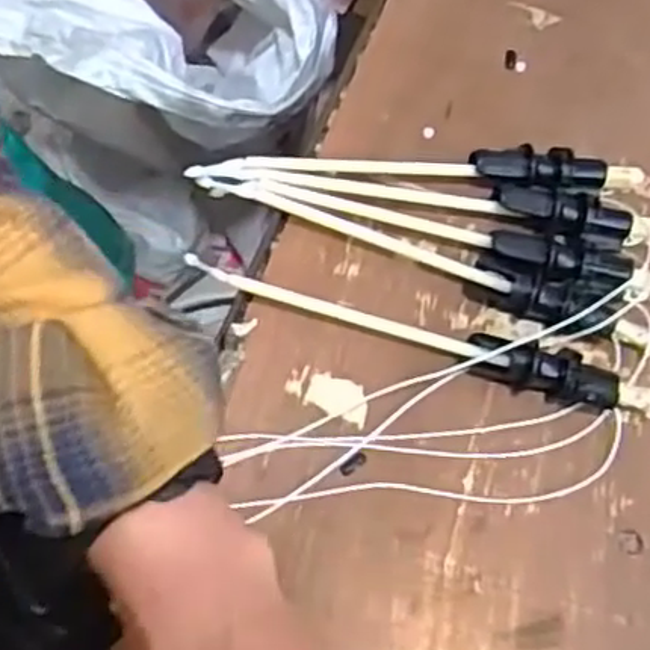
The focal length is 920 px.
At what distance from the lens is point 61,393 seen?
10.19 inches

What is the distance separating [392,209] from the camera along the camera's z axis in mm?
455

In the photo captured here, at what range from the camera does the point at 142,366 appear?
0.886 feet

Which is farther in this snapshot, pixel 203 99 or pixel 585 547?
pixel 203 99

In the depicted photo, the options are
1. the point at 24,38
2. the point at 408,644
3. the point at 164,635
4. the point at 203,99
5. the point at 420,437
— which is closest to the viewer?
the point at 164,635

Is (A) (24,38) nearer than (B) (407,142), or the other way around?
(B) (407,142)

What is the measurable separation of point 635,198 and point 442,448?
0.175 metres

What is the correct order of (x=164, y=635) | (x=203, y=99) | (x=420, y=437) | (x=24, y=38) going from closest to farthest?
(x=164, y=635)
(x=420, y=437)
(x=203, y=99)
(x=24, y=38)

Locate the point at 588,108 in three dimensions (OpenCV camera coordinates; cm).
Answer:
(14.3, -11.9, 51.7)

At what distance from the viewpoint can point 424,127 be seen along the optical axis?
19.50 inches

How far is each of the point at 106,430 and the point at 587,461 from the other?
24.8 centimetres

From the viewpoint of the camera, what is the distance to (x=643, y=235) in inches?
18.51

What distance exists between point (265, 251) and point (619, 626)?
0.734 ft

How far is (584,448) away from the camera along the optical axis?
0.428 meters

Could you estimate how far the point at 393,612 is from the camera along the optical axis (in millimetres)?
386

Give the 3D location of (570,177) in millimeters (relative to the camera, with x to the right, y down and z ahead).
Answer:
(121, -73, 469)

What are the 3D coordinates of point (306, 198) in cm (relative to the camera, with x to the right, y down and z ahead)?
(-0.9, -6.1, 44.6)

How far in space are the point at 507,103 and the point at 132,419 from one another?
0.329 m

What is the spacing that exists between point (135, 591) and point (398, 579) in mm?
161

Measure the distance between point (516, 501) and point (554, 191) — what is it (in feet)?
0.502

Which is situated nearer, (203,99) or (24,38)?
(203,99)

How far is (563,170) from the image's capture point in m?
0.470

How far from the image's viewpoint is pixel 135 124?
839mm
